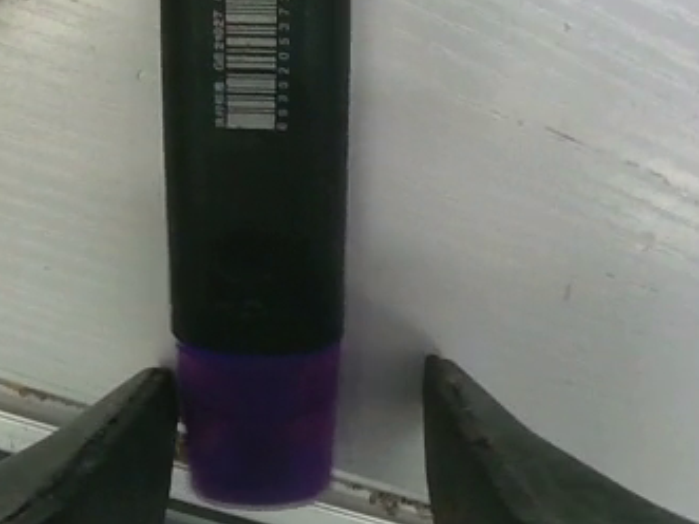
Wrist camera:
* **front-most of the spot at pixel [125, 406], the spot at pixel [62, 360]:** The spot at pixel [125, 406]
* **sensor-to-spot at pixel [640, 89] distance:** 5.0 in
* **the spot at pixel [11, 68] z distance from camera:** 4.8 in
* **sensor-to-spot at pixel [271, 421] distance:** 4.9 in
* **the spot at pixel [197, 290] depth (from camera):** 4.6 in
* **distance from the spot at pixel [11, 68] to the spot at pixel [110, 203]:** 1.0 in
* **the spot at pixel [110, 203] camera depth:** 5.3 in
